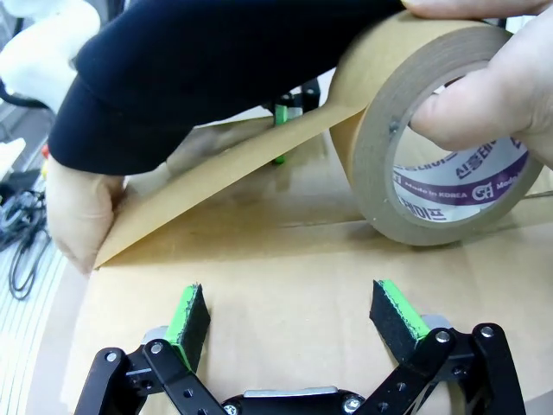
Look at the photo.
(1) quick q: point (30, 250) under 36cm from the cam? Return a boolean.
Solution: false
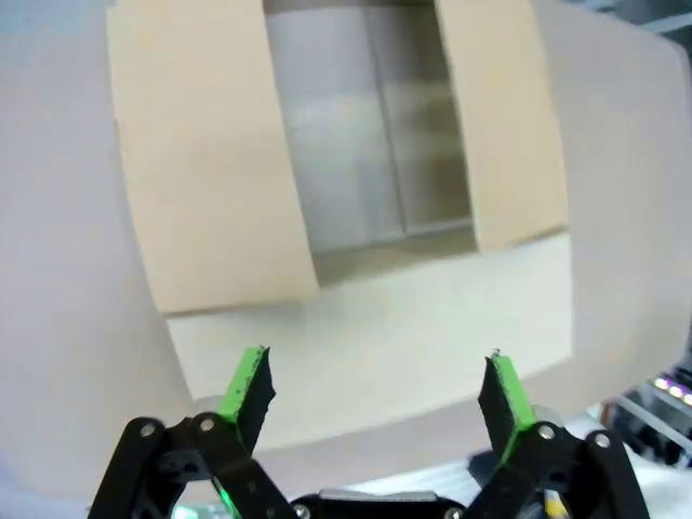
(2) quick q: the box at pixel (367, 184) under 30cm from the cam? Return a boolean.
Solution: false
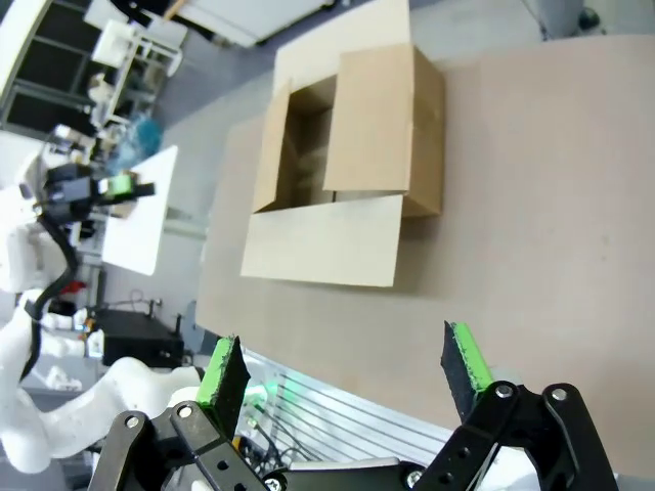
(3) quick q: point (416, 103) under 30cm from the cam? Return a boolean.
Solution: false
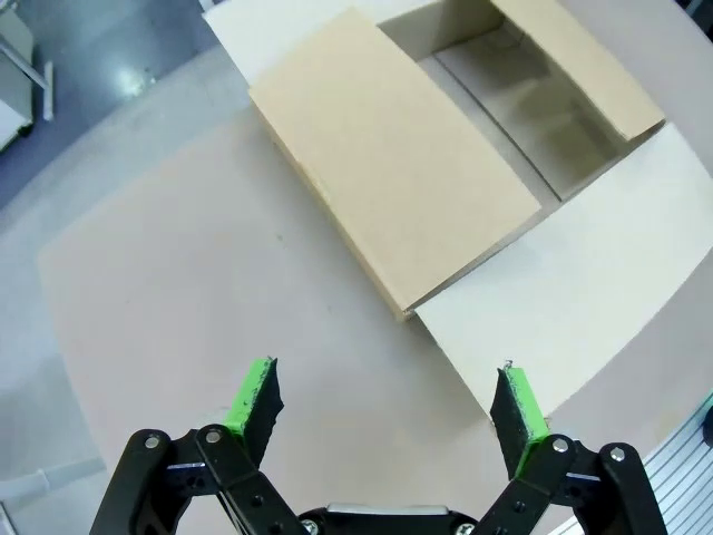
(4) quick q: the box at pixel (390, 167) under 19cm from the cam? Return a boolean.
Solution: false
